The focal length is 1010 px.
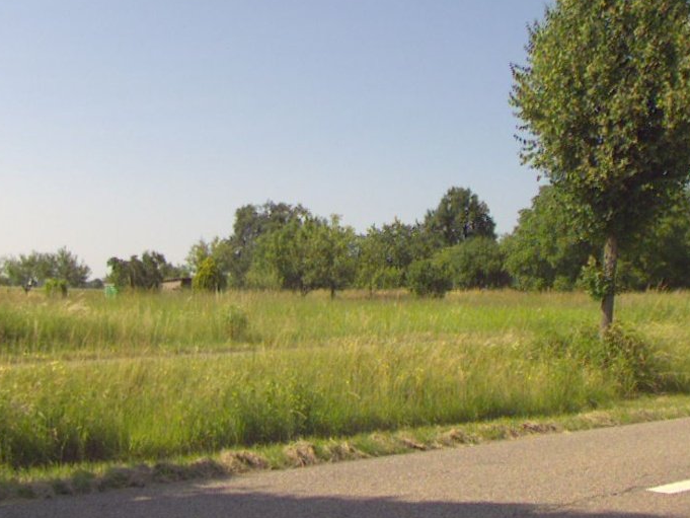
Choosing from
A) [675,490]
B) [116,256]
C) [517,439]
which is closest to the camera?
[675,490]

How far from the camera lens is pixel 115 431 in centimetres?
1122

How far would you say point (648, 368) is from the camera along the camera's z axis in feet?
68.1

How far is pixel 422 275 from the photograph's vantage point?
6065 centimetres

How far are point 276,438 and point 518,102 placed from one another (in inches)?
405

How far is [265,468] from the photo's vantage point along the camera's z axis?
395 inches

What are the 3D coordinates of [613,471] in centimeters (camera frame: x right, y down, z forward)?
(263, 204, 1034)

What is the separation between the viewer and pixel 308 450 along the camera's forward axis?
10.6 metres

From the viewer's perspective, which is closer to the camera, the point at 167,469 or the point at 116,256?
the point at 167,469

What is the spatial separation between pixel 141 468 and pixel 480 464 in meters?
3.61

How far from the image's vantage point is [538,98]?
20.4 m

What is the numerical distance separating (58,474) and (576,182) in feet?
46.8

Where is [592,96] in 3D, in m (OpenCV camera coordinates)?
(4.58, -2.93, 19.92)

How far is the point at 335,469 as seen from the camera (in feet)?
32.9

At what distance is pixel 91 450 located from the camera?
11012mm

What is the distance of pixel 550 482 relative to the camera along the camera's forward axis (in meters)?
9.52

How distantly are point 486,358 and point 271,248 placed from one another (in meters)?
49.1

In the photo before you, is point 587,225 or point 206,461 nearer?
point 206,461

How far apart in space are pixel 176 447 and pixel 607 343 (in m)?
11.4

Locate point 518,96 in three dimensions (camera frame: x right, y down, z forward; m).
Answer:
(3.34, -3.05, 20.61)

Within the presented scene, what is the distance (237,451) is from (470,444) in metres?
3.38

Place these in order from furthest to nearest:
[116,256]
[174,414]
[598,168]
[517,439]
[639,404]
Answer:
[116,256] → [598,168] → [639,404] → [517,439] → [174,414]

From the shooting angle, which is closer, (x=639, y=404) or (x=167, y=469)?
(x=167, y=469)
